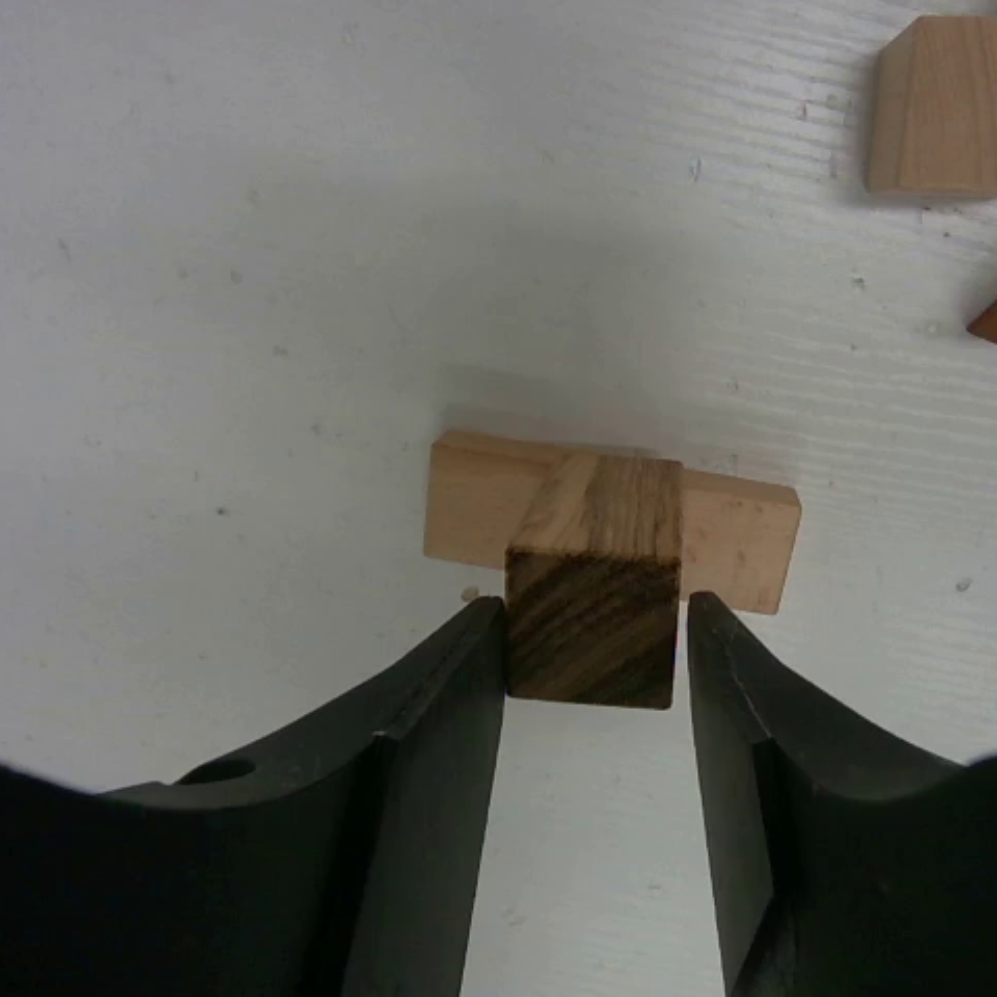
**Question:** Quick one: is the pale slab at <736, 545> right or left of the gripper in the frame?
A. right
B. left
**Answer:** A

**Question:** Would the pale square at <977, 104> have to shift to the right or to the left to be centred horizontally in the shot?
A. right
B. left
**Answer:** B

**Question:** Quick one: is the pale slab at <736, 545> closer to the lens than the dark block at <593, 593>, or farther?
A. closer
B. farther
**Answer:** B

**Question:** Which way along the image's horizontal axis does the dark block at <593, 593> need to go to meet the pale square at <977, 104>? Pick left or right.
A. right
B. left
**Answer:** A

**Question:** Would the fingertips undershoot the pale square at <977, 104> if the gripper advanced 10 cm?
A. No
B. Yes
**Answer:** A

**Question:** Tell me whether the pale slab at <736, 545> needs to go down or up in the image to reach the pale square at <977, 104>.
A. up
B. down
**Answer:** A

